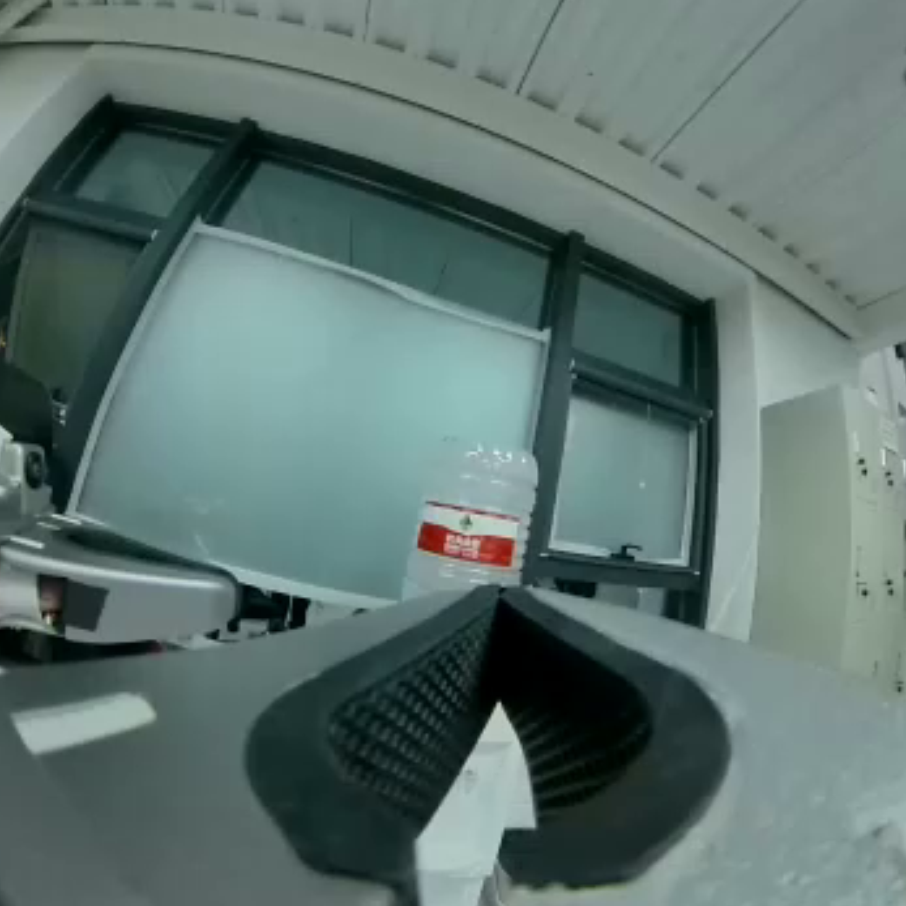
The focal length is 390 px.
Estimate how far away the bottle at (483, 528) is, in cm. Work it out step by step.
Actual size ≈ 21.2 cm
Edge pixels: (421, 517), (526, 537)
Apparent size = √((526 − 421)² + (537 − 517)²) = 107 px
Distance from the camera = focal length × actual size ÷ apparent size = 390 × 21.2 ÷ 107 = 77.3 cm
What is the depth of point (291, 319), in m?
1.372
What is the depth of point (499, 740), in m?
0.586
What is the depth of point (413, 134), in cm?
147.7
